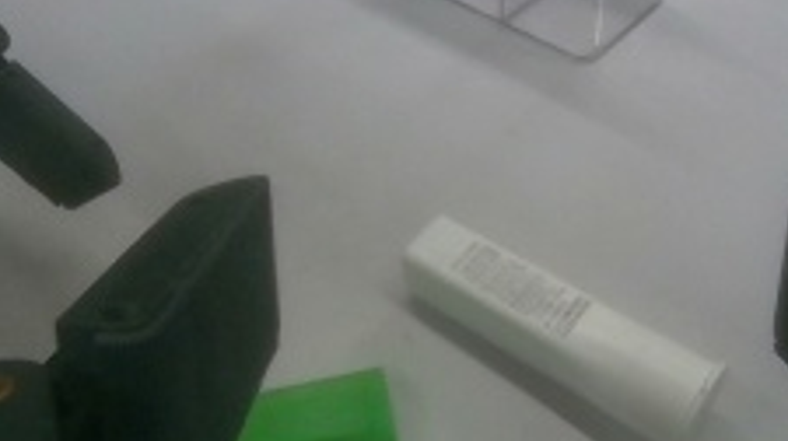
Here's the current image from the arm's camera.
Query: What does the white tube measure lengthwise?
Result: 3.4 in.
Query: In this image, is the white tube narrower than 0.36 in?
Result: No.
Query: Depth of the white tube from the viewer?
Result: 7.2 in.
